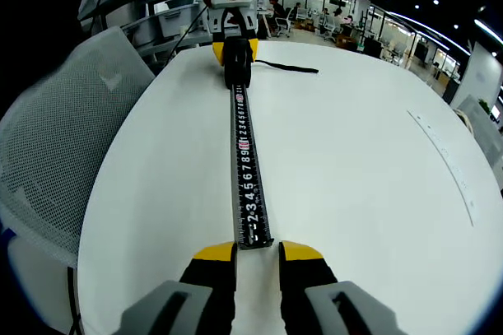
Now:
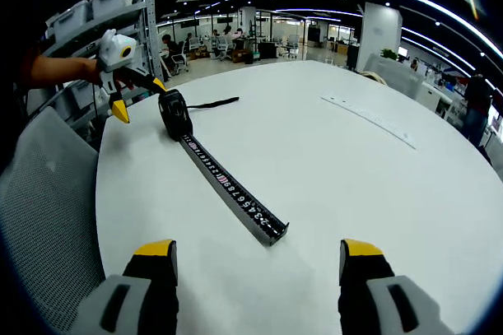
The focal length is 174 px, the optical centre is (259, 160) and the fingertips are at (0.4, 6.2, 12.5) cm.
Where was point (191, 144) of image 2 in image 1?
[238, 96]
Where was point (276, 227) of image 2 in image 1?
[261, 233]
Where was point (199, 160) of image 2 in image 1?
[234, 115]
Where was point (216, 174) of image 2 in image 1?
[242, 136]
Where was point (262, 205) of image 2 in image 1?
[263, 196]
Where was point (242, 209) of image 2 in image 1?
[239, 190]
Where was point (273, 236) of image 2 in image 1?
[250, 242]
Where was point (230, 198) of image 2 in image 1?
[235, 171]
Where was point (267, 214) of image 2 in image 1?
[262, 211]
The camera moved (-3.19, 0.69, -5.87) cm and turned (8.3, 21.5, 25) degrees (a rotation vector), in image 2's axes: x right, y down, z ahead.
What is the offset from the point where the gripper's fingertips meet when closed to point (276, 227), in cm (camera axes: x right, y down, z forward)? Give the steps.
In image 1: (261, 233)
Lens distortion: small
Corrected for the turn = (261, 233) rotated by (-8.3, -21.5, -25) degrees = (234, 273)
Parallax in y = 273 - 227 = 46 px
Pixels from centre = 273 - 160 = 113 px
Depth = (focal length * move down - pixels from centre * move ahead) / parallax = (174 * 0.69 - 113 * (-5.87)) / 46 = (120.06 - (-663.31)) / 46 = 783.37 / 46 = 17.0 cm
Right of the camera ~ 1.8 cm
Down from the camera ~ 6.9 cm
From the fingertips = (right, down, depth) - fingertips = (1.8, 6.9, 17.0) - (0.4, 6.2, 12.5) = (1.4, 0.7, 4.5) cm
Between the fingers? no
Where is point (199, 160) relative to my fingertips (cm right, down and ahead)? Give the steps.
In image 1: (234, 115)
Lens distortion: small
Corrected for the turn = (234, 115) rotated by (-8.3, -21.5, -25) degrees = (149, 168)
Parallax in x = 149 - 199 = -50 px
Pixels from centre = 149 - 259 = -110 px
Depth = (focal length * move right - pixels from centre * move ahead) / parallax = (174 * (-3.19) - (-110) * (-5.87)) / (-50) = (-555.06 - 645.7) / (-50) = -1200.76 / (-50) = 24.0 cm
Right of the camera ~ -8.6 cm
Down from the camera ~ 0.0 cm
From the fingertips = (right, down, depth) - fingertips = (-8.6, 0.0, 24.0) - (0.4, 6.2, 12.5) = (-9.0, -6.2, 11.5) cm
Between the fingers? no
